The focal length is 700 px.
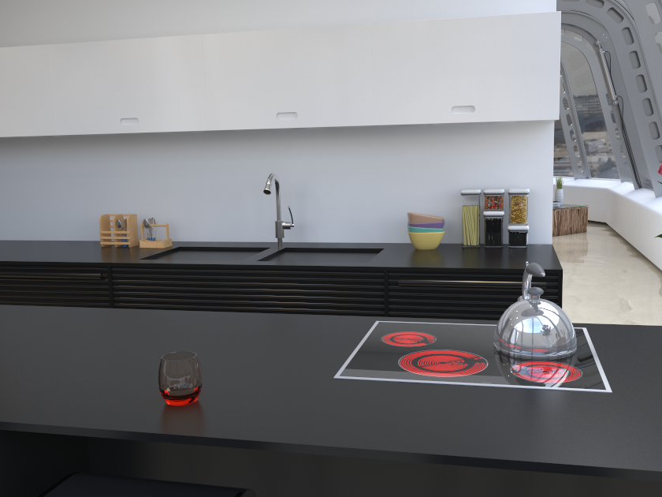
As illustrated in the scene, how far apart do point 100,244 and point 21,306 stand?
163 centimetres

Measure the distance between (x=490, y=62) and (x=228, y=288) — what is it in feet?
5.63

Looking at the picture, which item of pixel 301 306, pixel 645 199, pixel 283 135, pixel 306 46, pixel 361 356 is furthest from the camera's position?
pixel 645 199

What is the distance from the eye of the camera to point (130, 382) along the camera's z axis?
1719 mm

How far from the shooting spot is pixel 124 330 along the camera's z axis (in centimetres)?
223

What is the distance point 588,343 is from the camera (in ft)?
6.29

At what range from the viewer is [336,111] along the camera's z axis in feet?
12.1

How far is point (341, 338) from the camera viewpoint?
2049mm

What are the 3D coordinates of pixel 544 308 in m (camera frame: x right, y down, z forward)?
(0.57, 0.16, 1.84)

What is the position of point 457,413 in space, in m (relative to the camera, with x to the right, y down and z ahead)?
(0.26, 0.34, 1.45)

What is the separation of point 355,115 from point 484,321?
1766 mm

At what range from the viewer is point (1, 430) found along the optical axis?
5.01ft

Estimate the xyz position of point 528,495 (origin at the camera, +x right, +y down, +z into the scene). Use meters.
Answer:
(0.44, 0.55, 1.56)

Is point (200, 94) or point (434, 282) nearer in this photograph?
point (434, 282)

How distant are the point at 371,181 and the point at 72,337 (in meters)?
2.24

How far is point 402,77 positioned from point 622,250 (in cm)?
647

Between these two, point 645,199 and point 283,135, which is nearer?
point 283,135

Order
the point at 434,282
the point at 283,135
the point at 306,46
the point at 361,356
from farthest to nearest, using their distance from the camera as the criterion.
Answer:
the point at 283,135
the point at 306,46
the point at 434,282
the point at 361,356

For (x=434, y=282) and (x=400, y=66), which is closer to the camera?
(x=434, y=282)

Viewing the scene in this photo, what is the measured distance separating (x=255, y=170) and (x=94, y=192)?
3.62 feet

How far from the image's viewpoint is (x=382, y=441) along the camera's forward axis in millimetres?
1328

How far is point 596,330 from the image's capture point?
2.05m

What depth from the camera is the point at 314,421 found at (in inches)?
56.5
